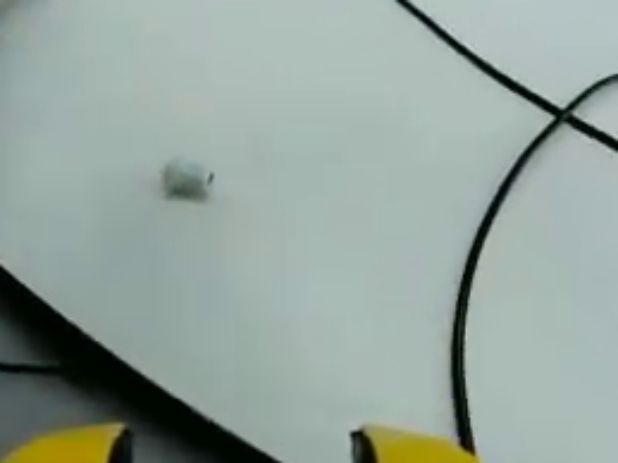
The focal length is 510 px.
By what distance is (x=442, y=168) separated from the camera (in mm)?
315

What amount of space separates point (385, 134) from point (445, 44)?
0.400 feet

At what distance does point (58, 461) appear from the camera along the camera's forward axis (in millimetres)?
85

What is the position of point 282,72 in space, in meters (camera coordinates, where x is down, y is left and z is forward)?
(-0.126, 0.019, 0.387)

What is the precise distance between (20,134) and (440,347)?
379 mm

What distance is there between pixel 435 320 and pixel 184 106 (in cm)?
24.9

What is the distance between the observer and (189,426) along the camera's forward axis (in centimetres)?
24.7

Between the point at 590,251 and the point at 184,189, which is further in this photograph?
the point at 184,189

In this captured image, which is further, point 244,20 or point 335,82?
point 244,20

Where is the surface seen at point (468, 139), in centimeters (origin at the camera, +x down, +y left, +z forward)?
(-6.1, -10.9, 32.7)

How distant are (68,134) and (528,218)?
1.150 ft

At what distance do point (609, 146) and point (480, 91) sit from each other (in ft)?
0.347

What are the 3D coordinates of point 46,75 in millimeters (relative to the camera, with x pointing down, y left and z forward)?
(-156, 259, 437)

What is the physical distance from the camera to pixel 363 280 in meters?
0.276

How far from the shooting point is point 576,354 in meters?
0.236

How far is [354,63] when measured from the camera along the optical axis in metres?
0.385

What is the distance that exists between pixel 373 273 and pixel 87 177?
219 mm

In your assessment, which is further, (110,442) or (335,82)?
(335,82)

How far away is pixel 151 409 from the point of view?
0.253 meters

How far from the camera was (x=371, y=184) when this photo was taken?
31.3 cm

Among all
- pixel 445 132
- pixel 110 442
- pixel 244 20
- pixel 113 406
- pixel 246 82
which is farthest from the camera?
pixel 244 20

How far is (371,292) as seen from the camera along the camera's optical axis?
0.272 m

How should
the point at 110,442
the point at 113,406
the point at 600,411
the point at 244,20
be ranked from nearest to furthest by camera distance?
the point at 110,442 → the point at 600,411 → the point at 113,406 → the point at 244,20
